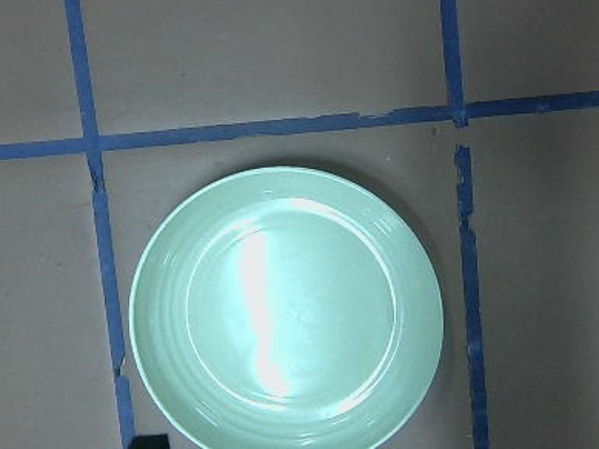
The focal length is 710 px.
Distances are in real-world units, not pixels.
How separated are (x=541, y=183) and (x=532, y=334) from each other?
3.98 inches

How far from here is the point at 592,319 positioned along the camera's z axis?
1.527 ft

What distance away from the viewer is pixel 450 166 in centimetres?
45.7

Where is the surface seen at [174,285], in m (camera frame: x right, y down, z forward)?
(-0.083, 0.040, 0.481)

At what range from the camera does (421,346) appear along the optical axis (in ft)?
1.538

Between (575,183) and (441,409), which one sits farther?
(441,409)

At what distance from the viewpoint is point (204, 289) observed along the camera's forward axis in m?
0.483

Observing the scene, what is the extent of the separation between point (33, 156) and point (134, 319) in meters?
0.128

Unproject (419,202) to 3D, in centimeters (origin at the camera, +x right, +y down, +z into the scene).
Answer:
(7.9, -1.5, 46.3)

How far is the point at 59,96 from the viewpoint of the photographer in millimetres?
473

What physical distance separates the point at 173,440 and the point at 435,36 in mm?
327

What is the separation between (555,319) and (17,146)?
1.230 ft

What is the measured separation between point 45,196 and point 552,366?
358mm

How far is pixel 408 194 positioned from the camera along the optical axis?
463 mm

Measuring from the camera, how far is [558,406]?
1.567ft

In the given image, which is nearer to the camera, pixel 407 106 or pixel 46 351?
pixel 407 106

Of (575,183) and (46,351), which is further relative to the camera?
(46,351)

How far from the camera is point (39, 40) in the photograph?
0.468 meters

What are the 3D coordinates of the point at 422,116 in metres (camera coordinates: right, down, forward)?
(0.079, -0.070, 0.453)

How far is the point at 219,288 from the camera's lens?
1.580 feet

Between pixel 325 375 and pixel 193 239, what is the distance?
128 mm
